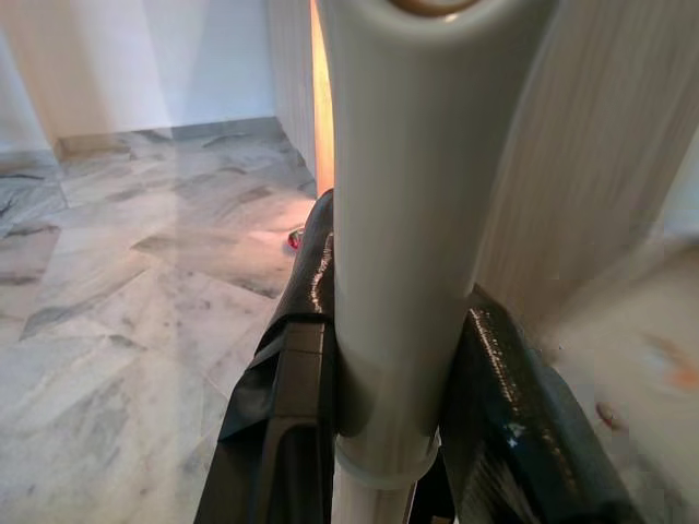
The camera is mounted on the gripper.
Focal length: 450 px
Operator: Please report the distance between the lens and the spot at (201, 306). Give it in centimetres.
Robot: about 125.3 cm
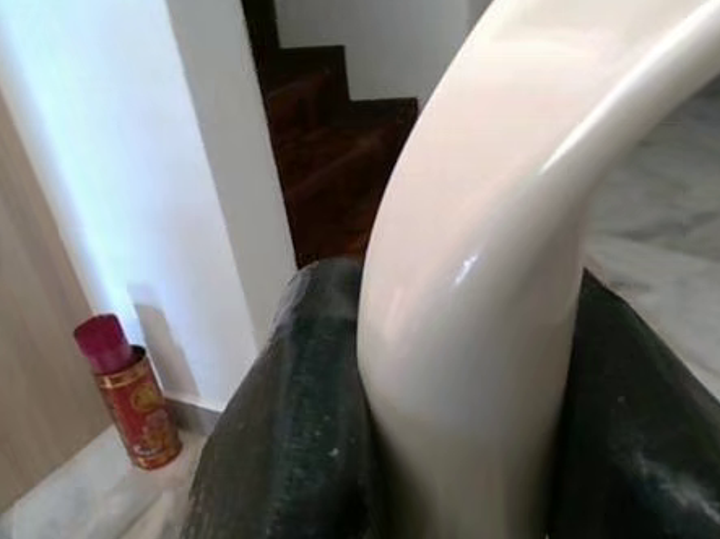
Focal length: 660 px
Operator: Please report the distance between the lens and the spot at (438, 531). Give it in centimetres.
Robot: about 6.6 cm
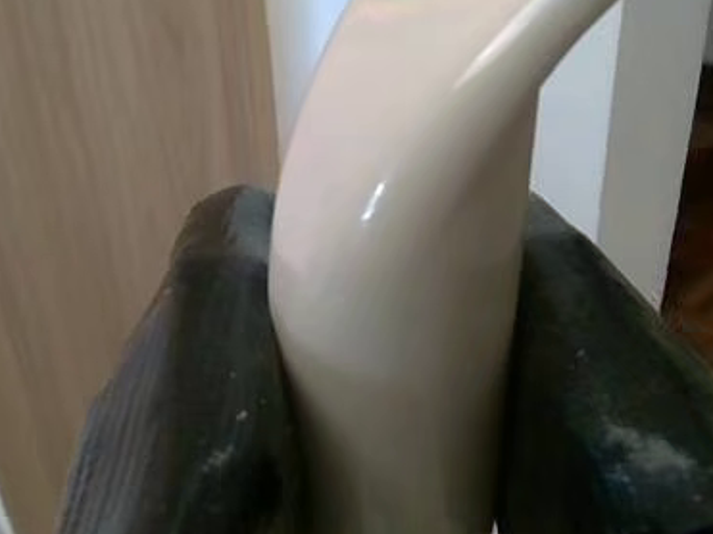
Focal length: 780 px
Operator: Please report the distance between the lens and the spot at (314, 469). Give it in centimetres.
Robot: about 6.7 cm
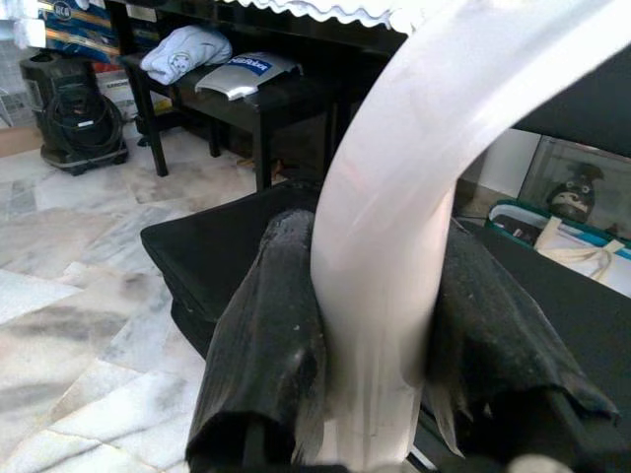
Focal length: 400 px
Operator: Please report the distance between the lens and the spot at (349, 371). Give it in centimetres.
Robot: about 6.7 cm
